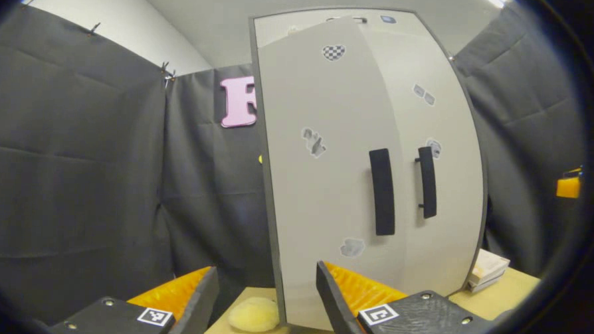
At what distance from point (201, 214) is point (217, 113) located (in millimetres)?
623

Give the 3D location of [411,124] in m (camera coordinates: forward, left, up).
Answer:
(0.451, -0.280, 0.111)

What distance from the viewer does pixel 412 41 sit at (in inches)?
17.94

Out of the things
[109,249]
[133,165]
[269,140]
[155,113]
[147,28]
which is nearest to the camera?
[269,140]

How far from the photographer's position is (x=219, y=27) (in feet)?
6.382

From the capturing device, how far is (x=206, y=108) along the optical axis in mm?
1080

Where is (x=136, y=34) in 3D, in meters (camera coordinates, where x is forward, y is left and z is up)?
(1.124, 1.377, 1.361)

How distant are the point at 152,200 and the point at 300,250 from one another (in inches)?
33.25

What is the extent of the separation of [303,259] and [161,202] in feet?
2.951

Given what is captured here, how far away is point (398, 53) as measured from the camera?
466mm

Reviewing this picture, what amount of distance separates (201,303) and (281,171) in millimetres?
369

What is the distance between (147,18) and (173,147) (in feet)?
5.912

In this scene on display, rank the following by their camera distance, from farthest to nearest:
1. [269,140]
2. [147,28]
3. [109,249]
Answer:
[147,28]
[109,249]
[269,140]

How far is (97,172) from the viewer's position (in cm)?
57.4

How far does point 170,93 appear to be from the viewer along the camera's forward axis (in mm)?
1073

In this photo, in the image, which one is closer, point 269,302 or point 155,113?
point 269,302

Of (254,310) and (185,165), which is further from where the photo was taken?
(185,165)

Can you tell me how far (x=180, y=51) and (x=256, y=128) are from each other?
185.4 centimetres

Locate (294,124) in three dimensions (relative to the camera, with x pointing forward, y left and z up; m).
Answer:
(0.442, 0.004, 0.102)

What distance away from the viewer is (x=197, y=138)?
1041 mm

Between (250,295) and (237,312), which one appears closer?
(237,312)

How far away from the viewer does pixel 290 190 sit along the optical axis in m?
0.439

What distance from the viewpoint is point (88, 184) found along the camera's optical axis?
52.3 centimetres
